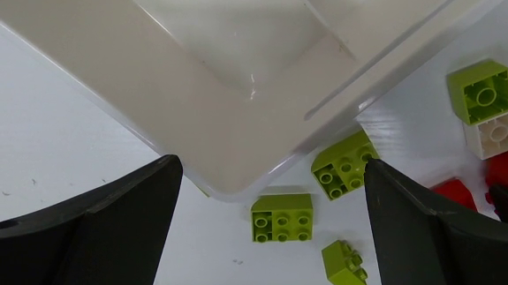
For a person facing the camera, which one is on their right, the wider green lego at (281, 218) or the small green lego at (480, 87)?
The wider green lego.

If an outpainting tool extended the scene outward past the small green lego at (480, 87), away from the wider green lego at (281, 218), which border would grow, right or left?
Right.

